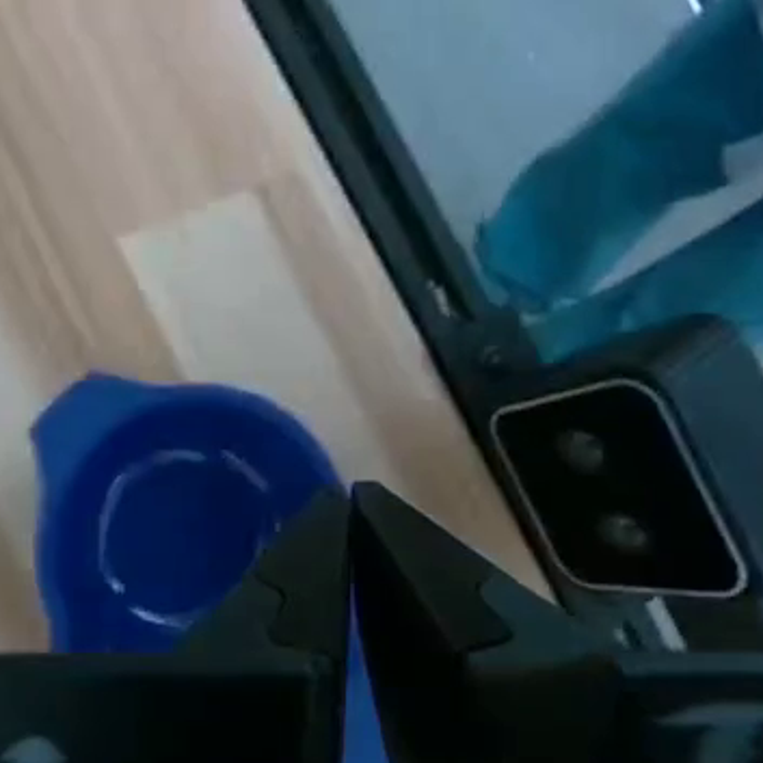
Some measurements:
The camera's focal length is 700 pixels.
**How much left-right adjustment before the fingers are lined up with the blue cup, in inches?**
For the blue cup: 1.1 in left.

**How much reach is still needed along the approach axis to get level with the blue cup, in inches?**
That'd be 0.9 in.

